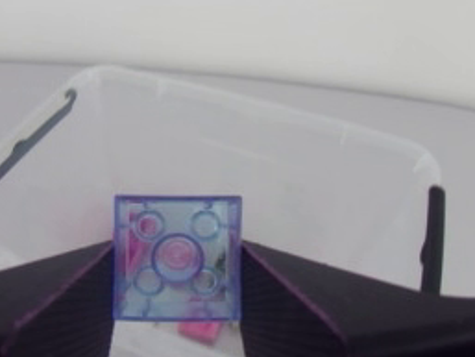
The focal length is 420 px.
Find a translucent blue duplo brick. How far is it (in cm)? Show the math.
Position in the image: (176, 258)
Edges: (177, 196), (177, 322)
Size in the image = 322 − 196 = 126 px
Real size ≈ 3.2 cm
Distance = focal length × real size ÷ size in the image = 420 × 3.2 ÷ 126 = 10.7 cm
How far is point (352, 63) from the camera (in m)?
0.588
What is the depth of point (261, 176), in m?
0.318
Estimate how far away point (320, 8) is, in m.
0.546
